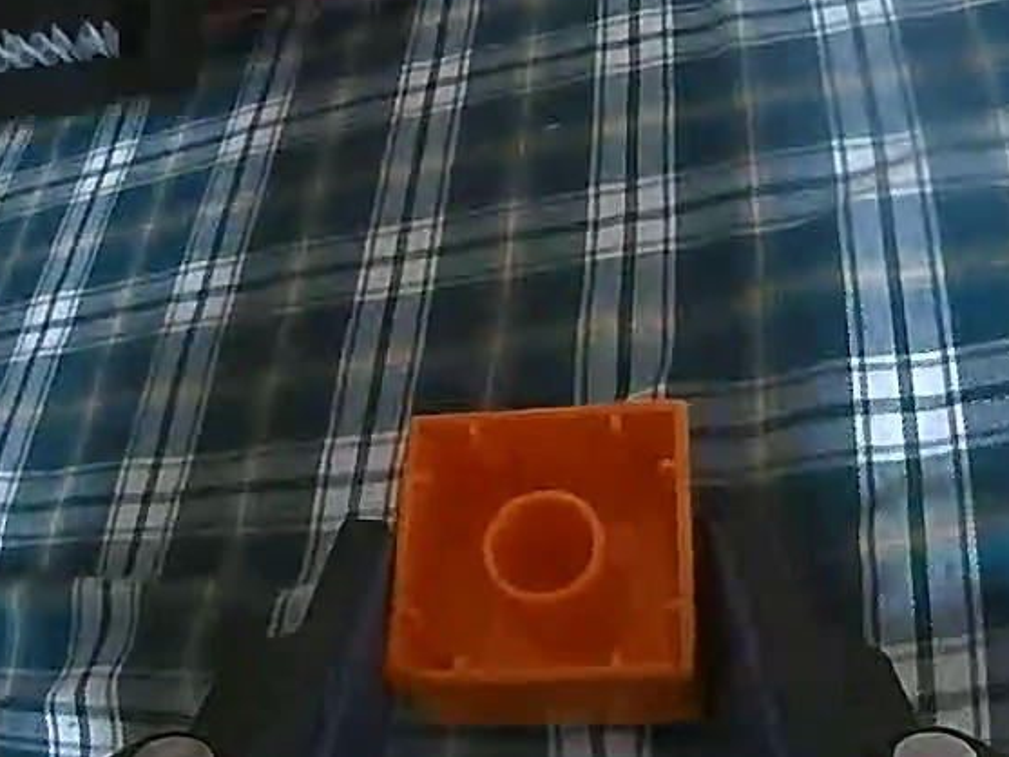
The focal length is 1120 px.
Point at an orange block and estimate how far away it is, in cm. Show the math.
Position in the image: (540, 526)
Edges: (532, 411), (543, 723)
Apparent size = √((543 − 532)² + (723 − 411)²) = 312 px
True size ≈ 3.3 cm
Distance from the camera = focal length × true size / apparent size = 1120 × 3.3 / 312 = 11.8 cm
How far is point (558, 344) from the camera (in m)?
0.157
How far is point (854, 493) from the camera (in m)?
0.129
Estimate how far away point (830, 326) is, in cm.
14.5
